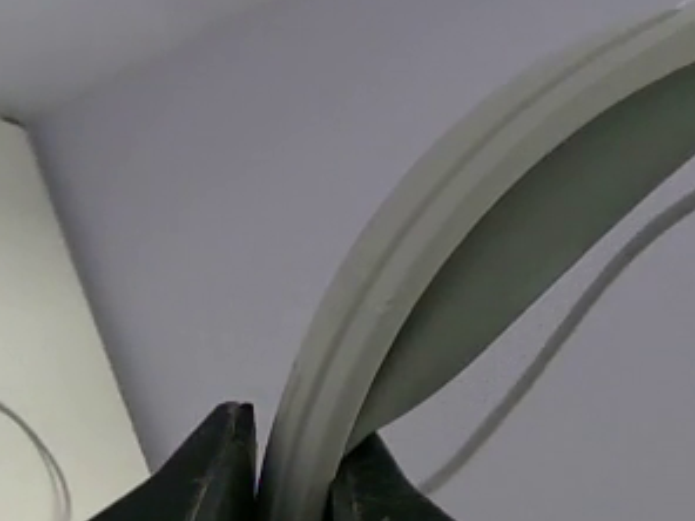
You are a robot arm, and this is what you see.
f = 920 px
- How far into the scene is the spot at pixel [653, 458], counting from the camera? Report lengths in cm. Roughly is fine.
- The depth is 80 cm.
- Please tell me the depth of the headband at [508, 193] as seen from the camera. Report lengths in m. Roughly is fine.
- I'd estimate 0.12 m.
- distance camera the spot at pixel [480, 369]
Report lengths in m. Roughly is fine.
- The camera is 0.84 m from the spot at pixel [480, 369].
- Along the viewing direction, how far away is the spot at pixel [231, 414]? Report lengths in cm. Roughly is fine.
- Its depth is about 14 cm.
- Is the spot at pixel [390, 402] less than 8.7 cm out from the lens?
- no
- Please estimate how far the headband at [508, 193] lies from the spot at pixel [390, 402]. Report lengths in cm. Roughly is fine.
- Somewhere around 3 cm.
